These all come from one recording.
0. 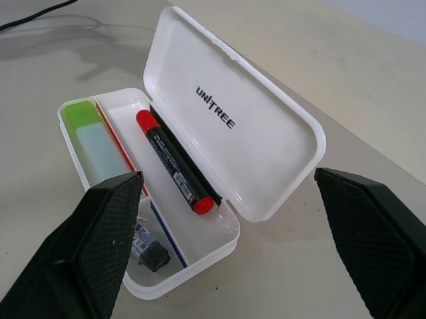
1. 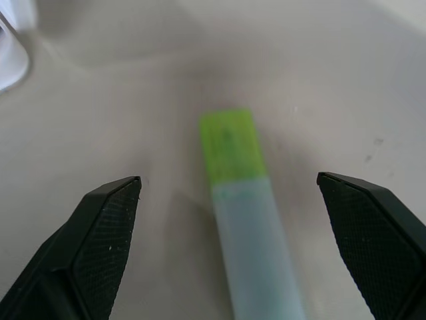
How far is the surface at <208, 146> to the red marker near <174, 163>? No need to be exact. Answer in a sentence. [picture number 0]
The surface at <208, 146> and the red marker near <174, 163> sit about 33 mm from each other.
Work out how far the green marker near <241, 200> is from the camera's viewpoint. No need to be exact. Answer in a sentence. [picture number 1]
Measured from the camera, the green marker near <241, 200> is 112 mm away.
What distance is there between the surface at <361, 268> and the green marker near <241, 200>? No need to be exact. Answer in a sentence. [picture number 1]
The green marker near <241, 200> lies at a distance from the surface at <361, 268> of about 50 mm.
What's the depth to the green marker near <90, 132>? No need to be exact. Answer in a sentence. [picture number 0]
The green marker near <90, 132> lies at roughly 246 mm from the camera.
